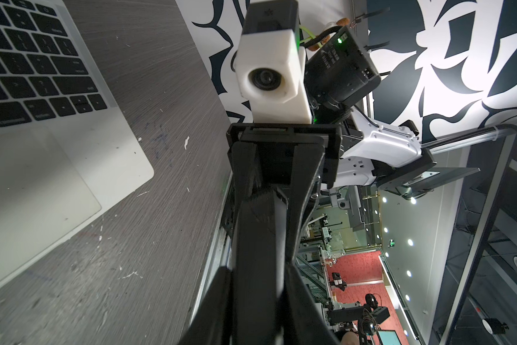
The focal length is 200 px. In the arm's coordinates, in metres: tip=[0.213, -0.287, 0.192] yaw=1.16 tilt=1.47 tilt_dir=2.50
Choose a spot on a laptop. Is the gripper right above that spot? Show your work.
Laptop: pixel (57, 160)
Spot straight below the gripper: (27, 321)
Error right in the image ≈ -0.060 m (measured parallel to the ground, though from here the point appears right of the landing spot)
Error up in the image ≈ 0.099 m
Image right, in the arm's axes = (cos(yaw), sin(yaw)) = (cos(1.16), sin(1.16)) = (0.399, 0.917)
Image up, in the arm's axes = (-sin(yaw), cos(yaw)) = (-0.917, 0.399)
Move = error right × image right + error up × image up = -0.060 × (0.399, 0.917) + 0.099 × (-0.917, 0.399) = (-0.115, -0.016) m
Goal = tip + move = (0.213, -0.287) + (-0.115, -0.016) = (0.098, -0.303) m
Length of the move = √((-0.115)² + (-0.016)²) = 0.116 m
Lined up (within 0.02 m)? 0.116 ≥ 0.02, so no
